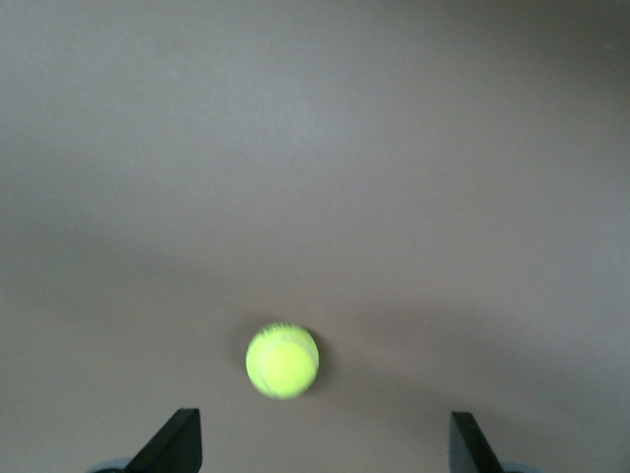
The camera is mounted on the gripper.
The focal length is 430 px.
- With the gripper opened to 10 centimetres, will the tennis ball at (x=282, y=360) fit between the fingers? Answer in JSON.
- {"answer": true}
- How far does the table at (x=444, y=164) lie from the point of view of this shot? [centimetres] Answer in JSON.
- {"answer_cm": 40.9}
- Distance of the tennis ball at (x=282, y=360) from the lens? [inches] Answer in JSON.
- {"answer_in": 15.4}
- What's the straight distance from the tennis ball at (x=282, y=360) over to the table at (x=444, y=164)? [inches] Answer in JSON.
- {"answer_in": 9.4}
